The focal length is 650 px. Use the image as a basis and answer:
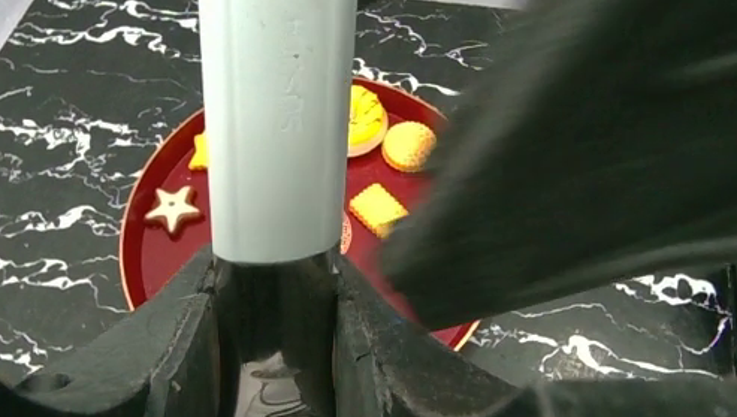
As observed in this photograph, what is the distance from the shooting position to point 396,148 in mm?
559

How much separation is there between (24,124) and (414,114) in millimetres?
378

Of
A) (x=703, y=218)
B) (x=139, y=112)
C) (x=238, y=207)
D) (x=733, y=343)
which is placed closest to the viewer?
(x=703, y=218)

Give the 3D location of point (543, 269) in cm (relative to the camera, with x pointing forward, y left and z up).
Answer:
(7.0, -1.8, -0.6)

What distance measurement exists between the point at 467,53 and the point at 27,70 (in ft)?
1.47

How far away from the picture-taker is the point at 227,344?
0.378ft

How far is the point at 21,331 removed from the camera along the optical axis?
49.2cm

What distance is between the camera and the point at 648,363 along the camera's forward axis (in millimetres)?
483

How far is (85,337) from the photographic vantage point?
1.610 feet

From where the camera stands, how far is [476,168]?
63mm

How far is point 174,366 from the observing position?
8.0 cm

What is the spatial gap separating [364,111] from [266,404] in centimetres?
46.1

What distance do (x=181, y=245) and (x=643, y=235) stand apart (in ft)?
1.62

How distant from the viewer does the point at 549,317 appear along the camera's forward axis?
500 millimetres

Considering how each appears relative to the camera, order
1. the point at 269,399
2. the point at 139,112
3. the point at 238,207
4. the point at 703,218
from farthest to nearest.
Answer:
the point at 139,112, the point at 269,399, the point at 238,207, the point at 703,218

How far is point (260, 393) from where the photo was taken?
0.12 m

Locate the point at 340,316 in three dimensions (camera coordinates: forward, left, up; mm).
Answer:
(108, 5, -18)

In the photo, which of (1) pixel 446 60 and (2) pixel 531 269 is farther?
(1) pixel 446 60

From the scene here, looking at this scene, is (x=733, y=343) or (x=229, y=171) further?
(x=733, y=343)

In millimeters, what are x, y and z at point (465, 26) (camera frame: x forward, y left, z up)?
(650, -94, 181)
